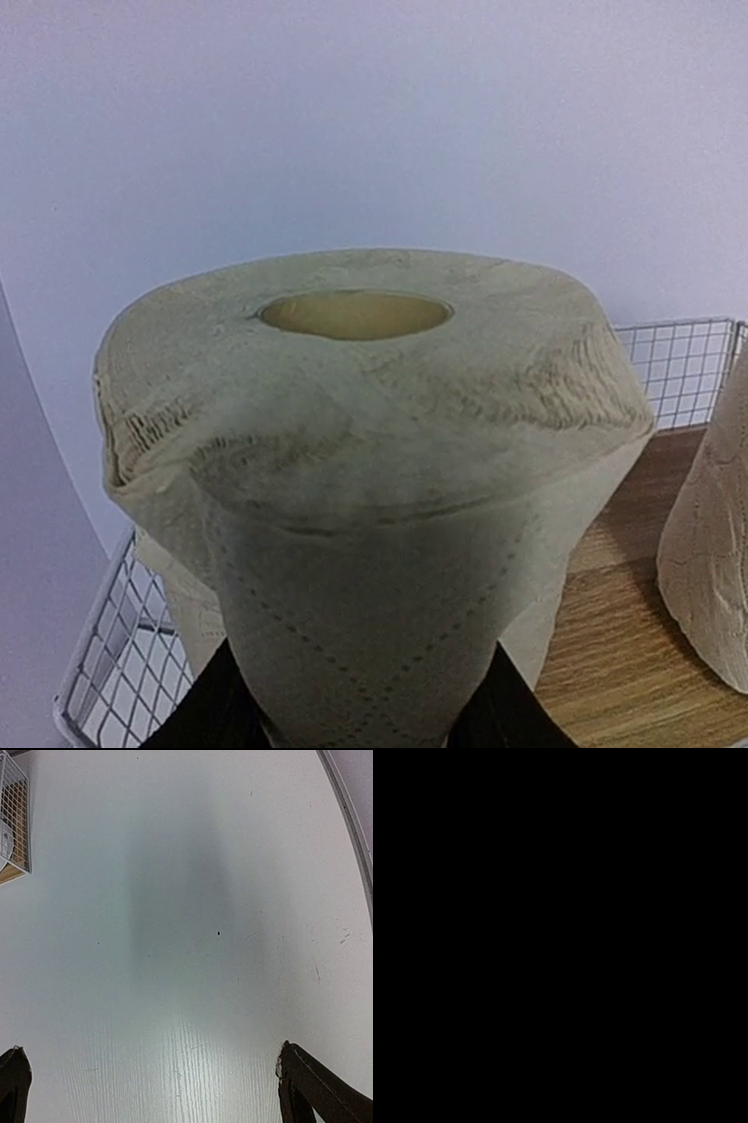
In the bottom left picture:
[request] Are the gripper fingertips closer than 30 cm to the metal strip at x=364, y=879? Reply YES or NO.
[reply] NO.
